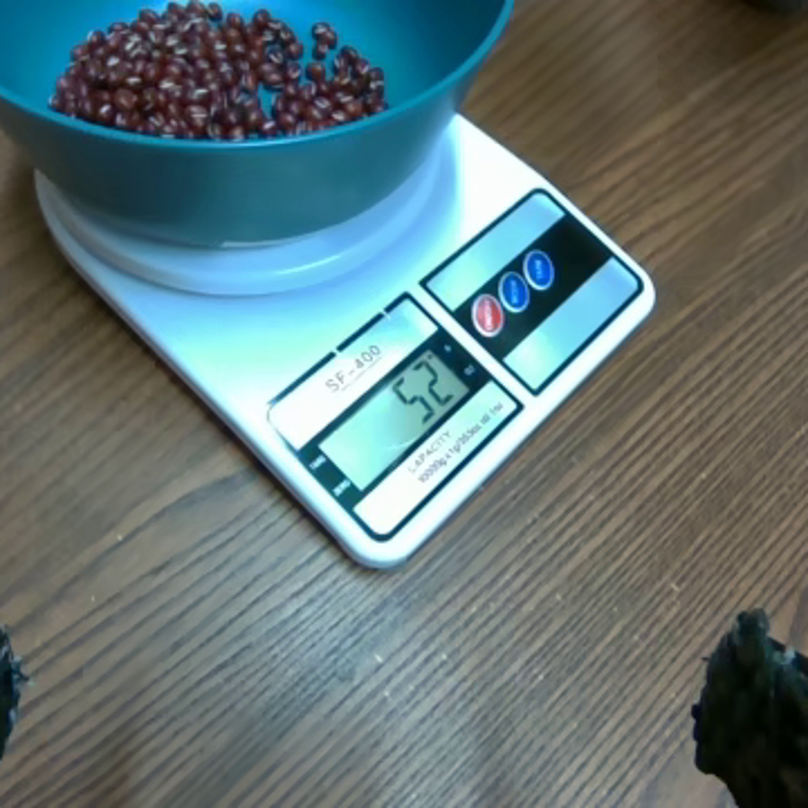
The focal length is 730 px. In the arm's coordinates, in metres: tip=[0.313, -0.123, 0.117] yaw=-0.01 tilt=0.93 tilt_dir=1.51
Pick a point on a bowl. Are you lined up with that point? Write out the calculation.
Bowl: pixel (216, 160)
Going straight down, the gripper lands at: (338, 726)
Gap right in the picture ≈ -0.035 m
Gap up in the picture ≈ 0.113 m
Picture right, in the arm's axes = (cos(yaw), sin(yaw)) = (cos(-0.01), sin(-0.01)) = (1.000, -0.010)
Picture up, in the arm's axes = (-sin(yaw), cos(yaw)) = (0.010, 1.000)
Move = gap right × picture right + gap up × picture up = -0.035 × (1.000, -0.010) + 0.113 × (0.010, 1.000) = (-0.034, 0.113) m
New position = tip + move = (0.313, -0.123) + (-0.034, 0.113) = (0.279, -0.010) m
Distance to move = √((-0.034)² + 0.113²) = 0.118 m
Lined up (within 0.02 m)? 0.118 ≥ 0.02, so no
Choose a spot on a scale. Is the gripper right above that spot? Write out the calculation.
Scale: pixel (461, 382)
Going straight down, the gripper lands at: (338, 726)
Gap right in the picture ≈ 0.036 m
Gap up in the picture ≈ 0.103 m
Picture right, in the arm's axes = (cos(yaw), sin(yaw)) = (cos(-0.01), sin(-0.01)) = (1.000, -0.010)
Picture up, in the arm's axes = (-sin(yaw), cos(yaw)) = (0.010, 1.000)
Move = gap right × picture right + gap up × picture up = 0.036 × (1.000, -0.010) + 0.103 × (0.010, 1.000) = (0.037, 0.103) m
New position = tip + move = (0.313, -0.123) + (0.037, 0.103) = (0.350, -0.020) m
Distance to move = √(0.037² + 0.103²) = 0.109 m
Lined up (within 0.02 m)? 0.109 ≥ 0.02, so no
